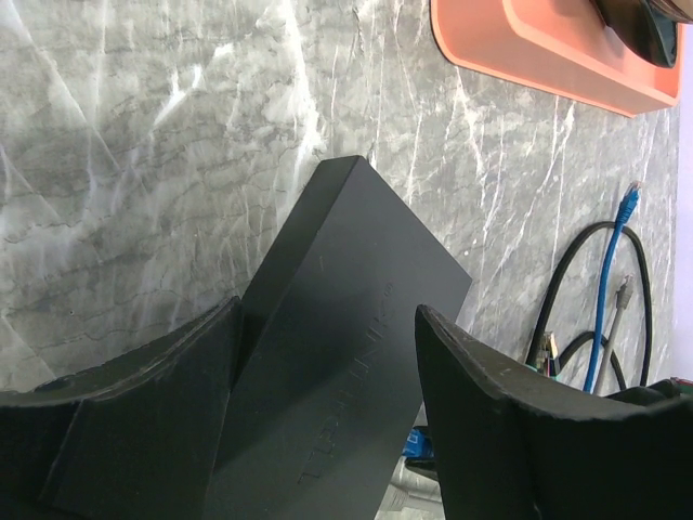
(1) Need depth of pixel (65, 150) from the camera. Use inches. Use a full sentence.
Solution: Pixel (65, 150) sits 4.8 inches from the camera.
(2) How far away from the viewer does pixel (231, 225) sit? Use inches. Use a full sentence.
Solution: Looking through the camera, pixel (231, 225) is about 6.2 inches away.
(3) Based on this photo, what's the distance between pixel (645, 29) and pixel (231, 225)? Use inches. Use a full sentence.
Solution: Going straight from pixel (645, 29) to pixel (231, 225) covers 13.1 inches.
(4) Is pixel (645, 29) in excess of 20 inches from the lens?
Solution: No.
(5) For this image, determine the depth of pixel (40, 30). Use inches. Use a full sentence.
Solution: From the lens, pixel (40, 30) is about 4.6 inches away.
(6) Give me the range from the camera to pixel (445, 385). Use inches. Use a full sentence.
Solution: Relative to the camera, pixel (445, 385) sits at a depth of 4.1 inches.
